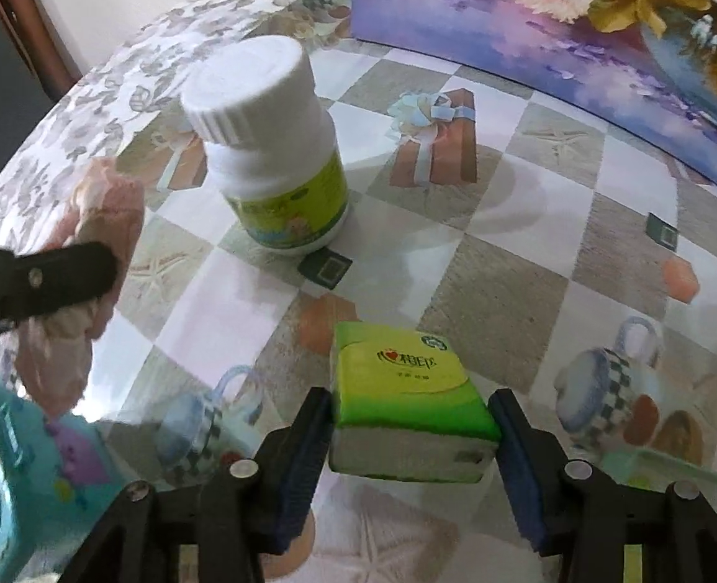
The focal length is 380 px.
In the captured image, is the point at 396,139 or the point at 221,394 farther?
the point at 396,139

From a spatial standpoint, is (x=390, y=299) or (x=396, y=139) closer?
(x=390, y=299)

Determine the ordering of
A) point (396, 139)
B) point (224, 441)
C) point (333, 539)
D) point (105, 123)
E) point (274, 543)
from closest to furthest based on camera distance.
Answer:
point (274, 543) → point (333, 539) → point (224, 441) → point (396, 139) → point (105, 123)

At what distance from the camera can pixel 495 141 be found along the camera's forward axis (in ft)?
0.716

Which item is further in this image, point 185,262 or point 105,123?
point 105,123

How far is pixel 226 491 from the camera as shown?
0.064 m

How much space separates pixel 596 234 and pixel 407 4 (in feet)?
0.742

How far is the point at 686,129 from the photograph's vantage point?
0.179m

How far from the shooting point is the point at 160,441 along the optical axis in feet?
0.558

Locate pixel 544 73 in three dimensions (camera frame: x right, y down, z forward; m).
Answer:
(0.132, -0.163, 0.223)

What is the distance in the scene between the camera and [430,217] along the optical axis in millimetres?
201

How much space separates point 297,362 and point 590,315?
0.148 meters

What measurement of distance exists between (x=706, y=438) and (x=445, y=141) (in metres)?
0.237

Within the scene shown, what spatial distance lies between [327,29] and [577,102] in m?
0.232

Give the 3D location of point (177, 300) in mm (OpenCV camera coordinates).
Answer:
(-104, 5, 201)

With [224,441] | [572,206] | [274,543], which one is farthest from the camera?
[572,206]

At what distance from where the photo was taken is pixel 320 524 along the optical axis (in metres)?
0.147

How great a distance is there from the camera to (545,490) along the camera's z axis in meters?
0.061

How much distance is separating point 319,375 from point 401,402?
88mm

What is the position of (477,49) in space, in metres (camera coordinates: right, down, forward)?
(0.085, -0.186, 0.238)

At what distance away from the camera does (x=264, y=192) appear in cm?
14.7

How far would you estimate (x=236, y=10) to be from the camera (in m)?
0.358

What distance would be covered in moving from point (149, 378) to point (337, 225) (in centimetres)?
13.3
